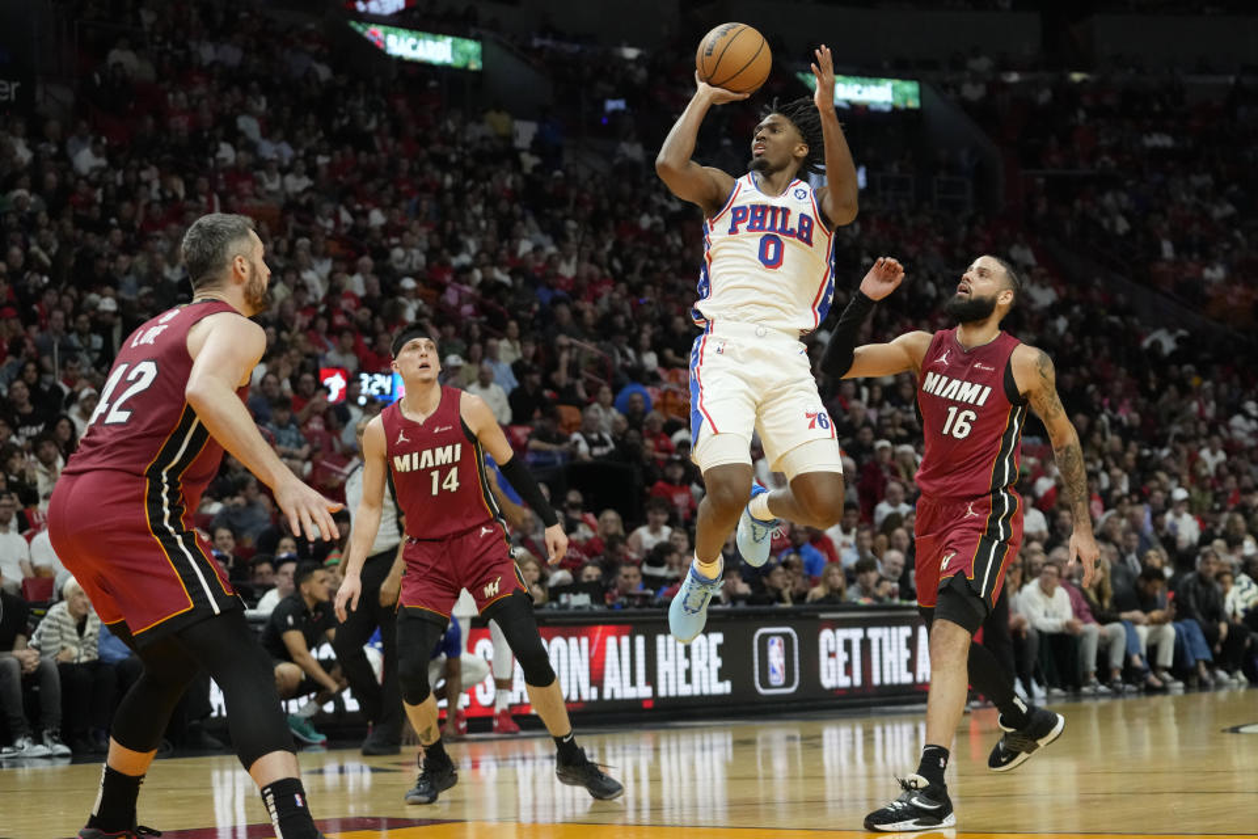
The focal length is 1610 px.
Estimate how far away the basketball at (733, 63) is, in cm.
683.2
